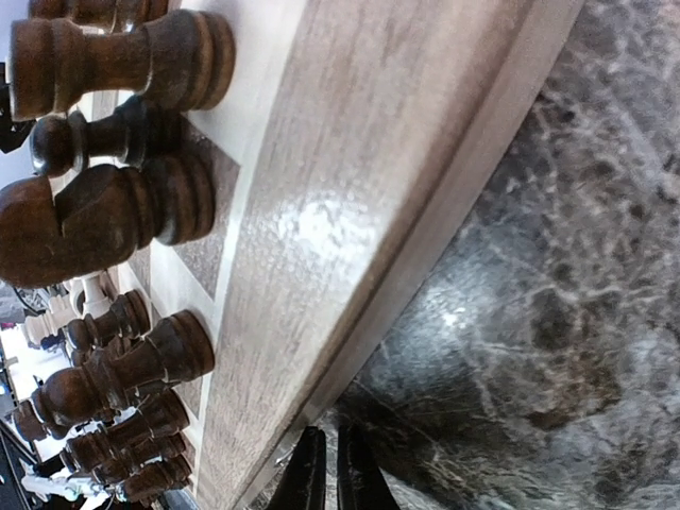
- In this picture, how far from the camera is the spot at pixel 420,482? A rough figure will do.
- About 8 cm.
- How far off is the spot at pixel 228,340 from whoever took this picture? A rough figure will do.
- 7 cm.
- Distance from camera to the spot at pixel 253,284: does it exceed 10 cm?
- no
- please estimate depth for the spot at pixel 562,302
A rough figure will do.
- Roughly 5 cm from the viewpoint.
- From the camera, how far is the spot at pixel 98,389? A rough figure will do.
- Depth: 6 cm.
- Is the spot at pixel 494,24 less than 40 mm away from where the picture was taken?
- yes
